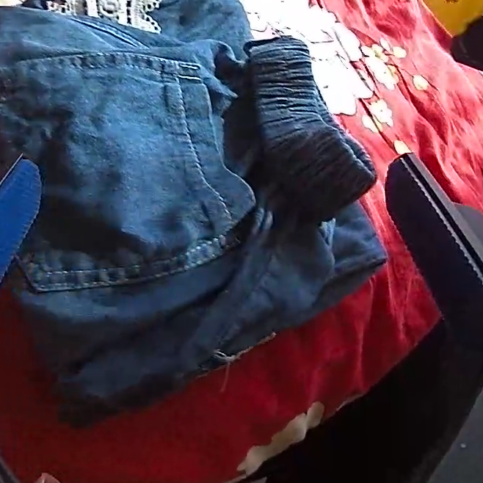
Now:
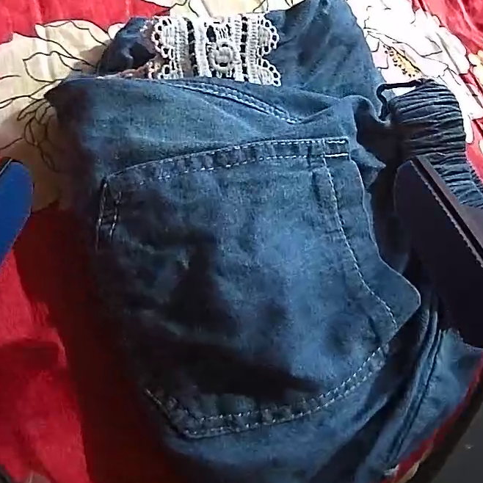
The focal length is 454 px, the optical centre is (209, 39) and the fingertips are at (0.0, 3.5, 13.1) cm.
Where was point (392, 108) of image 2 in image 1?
[250, 54]
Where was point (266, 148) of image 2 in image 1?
[124, 57]
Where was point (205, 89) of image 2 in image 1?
[89, 23]
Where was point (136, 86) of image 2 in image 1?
[33, 12]
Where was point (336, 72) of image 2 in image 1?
[211, 33]
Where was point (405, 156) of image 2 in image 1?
[256, 89]
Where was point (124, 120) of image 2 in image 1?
[21, 31]
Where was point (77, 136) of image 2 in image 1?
out of view
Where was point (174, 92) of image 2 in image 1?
[63, 19]
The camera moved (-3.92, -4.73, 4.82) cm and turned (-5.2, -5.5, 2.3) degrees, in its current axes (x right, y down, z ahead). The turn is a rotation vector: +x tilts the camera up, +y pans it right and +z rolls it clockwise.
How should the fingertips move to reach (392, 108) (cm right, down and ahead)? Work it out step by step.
In image 1: (250, 54)
Lens distortion: too large to triangulate
Depth ≈ 19.1 cm
Right of the camera ≈ 8.2 cm
Down from the camera ≈ 3.1 cm
From the fingertips = (right, down, depth) − fingertips = (8.2, 3.1, 19.1) − (0.0, 3.5, 13.1) = (8.2, -0.4, 6.0) cm
Would the fingertips close on that exact spot? no
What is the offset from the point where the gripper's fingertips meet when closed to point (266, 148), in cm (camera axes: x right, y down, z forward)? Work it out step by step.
In image 1: (124, 57)
Lens distortion: small
Corrected for the turn = (124, 57) rotated by (5.2, 5.5, -2.3) degrees = (168, 18)
Shift in y = 18 − 148 = -130 px
Pixels from centre = 18 − 39 = -21 px
Depth = (focal length × move down − pixels from centre × move ahead) / shift = (454 × (-4.73) − (-21) × 4.82) / (-130) = (-2147.42 − (-101.22)) / (-130) = -2046.2 / (-130) = 15.7 cm
Right of the camera = (x − centre x) × depth / focal length = (266 − 209) × 15.7 / 454 = 2.0 cm
Down from the camera = (y − centre y) × depth / focal length = (148 − 39) × 15.7 / 454 = 3.8 cm
From the fingertips = (right, down, depth) − fingertips = (2.0, 3.8, 15.7) − (0.0, 3.5, 13.1) = (2.0, 0.3, 2.6) cm
Would the fingertips close on that exact spot? no
